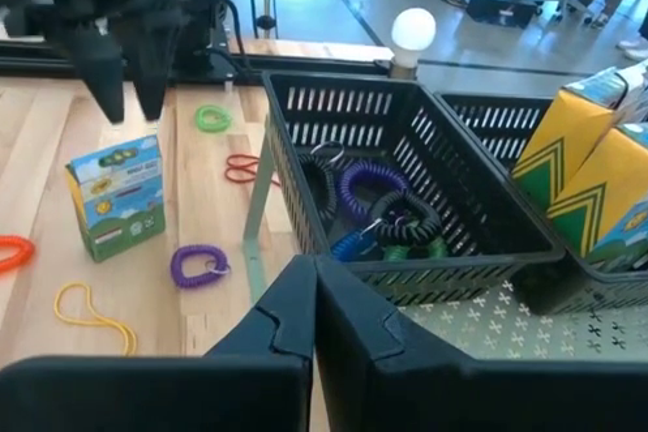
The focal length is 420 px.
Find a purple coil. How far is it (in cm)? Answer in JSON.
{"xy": [196, 249], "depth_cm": 40.7}
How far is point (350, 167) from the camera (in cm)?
27.3
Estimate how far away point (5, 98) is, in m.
0.55
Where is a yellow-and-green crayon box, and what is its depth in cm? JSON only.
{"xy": [608, 99], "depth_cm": 18.8}
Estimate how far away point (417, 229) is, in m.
0.21
